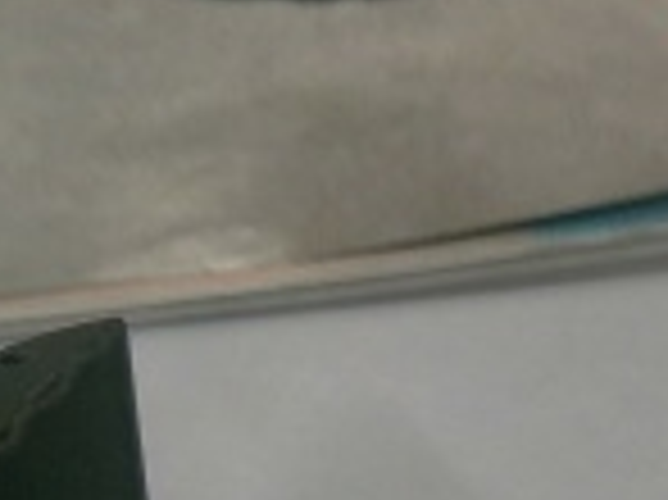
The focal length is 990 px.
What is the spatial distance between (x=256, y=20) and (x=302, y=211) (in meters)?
0.03

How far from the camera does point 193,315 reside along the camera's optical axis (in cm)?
12.9

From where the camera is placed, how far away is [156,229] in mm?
134

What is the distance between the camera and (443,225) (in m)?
0.13

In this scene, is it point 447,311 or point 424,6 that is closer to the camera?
point 447,311

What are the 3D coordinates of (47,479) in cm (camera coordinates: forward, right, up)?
(7.6, -2.1, -1.7)

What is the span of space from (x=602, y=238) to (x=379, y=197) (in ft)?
0.10

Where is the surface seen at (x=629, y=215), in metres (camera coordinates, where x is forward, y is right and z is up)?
(0.123, 0.038, 0.004)

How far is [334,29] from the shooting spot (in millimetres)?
147

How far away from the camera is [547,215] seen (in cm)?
12.5

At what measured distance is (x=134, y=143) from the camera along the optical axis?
0.464 ft

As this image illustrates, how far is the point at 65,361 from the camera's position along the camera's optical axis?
8.2 cm

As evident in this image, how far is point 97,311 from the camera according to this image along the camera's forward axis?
0.424 ft

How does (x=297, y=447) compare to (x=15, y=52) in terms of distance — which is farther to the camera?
(x=15, y=52)

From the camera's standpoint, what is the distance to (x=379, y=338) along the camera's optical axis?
124 mm

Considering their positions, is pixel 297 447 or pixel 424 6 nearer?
pixel 297 447

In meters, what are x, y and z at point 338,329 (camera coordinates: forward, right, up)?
(0.125, 0.001, -0.010)

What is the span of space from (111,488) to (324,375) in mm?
41

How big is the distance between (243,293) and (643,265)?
0.167ft

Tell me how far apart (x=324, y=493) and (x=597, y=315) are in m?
0.04

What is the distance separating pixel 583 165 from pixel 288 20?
50 millimetres
